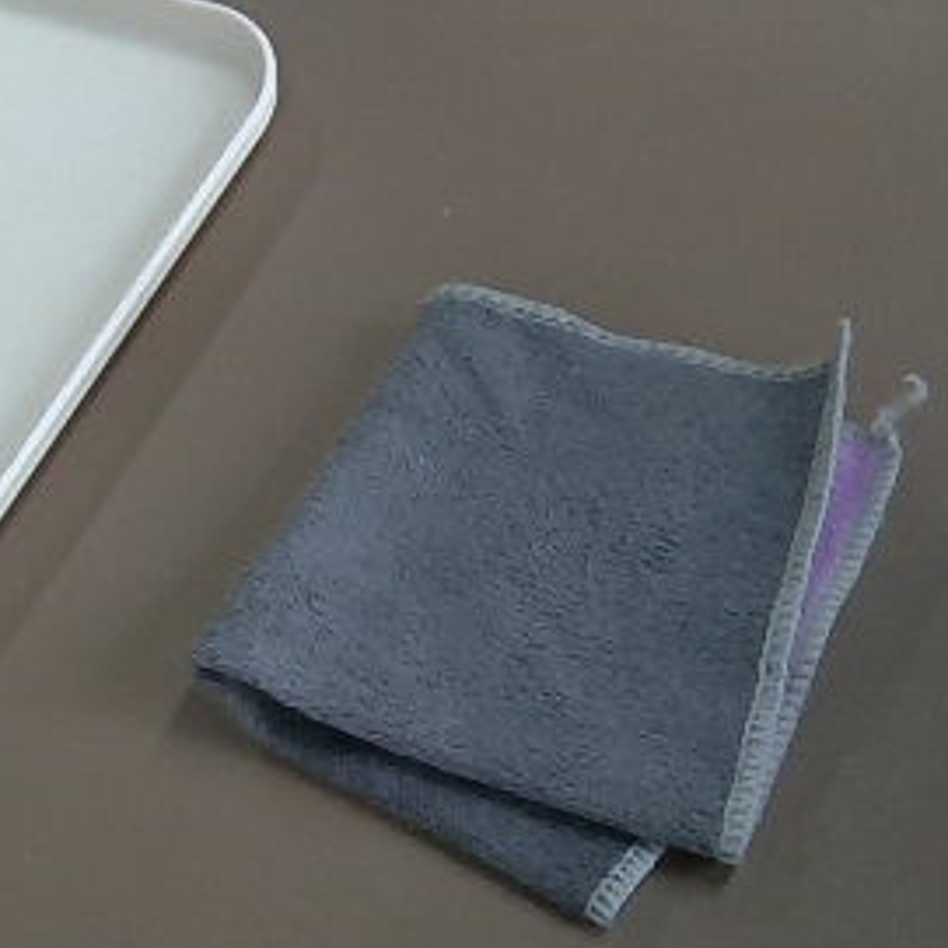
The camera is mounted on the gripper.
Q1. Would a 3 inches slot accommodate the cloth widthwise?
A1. No.

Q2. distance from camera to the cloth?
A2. 14.2 inches.

